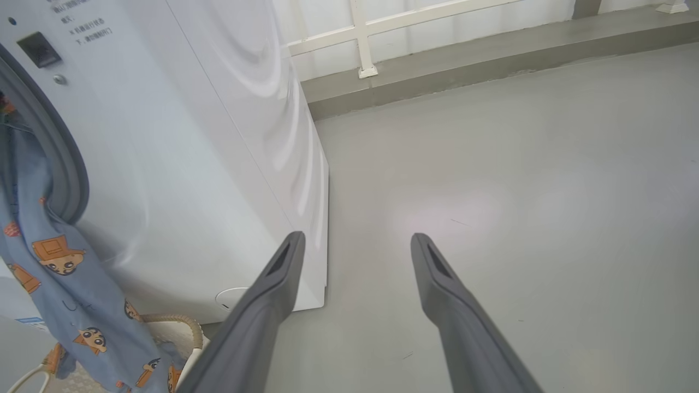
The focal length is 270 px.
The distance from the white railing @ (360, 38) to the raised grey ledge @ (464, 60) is thirty-seven centimetres.
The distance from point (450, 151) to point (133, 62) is sixty-seven centimetres.
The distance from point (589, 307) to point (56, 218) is seventy-one centimetres.
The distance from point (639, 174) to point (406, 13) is seventy-nine centimetres.
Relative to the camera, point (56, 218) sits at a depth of twenty-nine centimetres.
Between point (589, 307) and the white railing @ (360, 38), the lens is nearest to point (589, 307).
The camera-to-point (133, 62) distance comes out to eighteen centimetres.
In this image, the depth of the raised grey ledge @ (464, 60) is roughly ninety-two centimetres.
